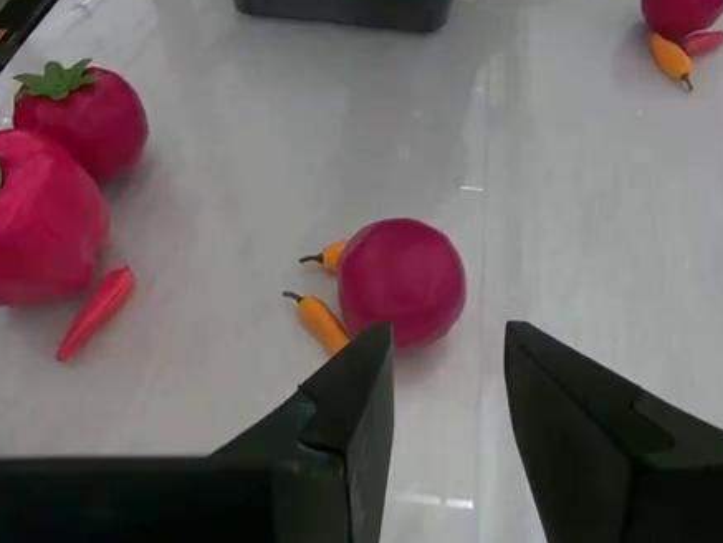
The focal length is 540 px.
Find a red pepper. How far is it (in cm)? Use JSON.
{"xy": [5, 222], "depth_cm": 23.3}
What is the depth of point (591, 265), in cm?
33.1
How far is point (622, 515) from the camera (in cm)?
6.2
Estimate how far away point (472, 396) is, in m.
0.281
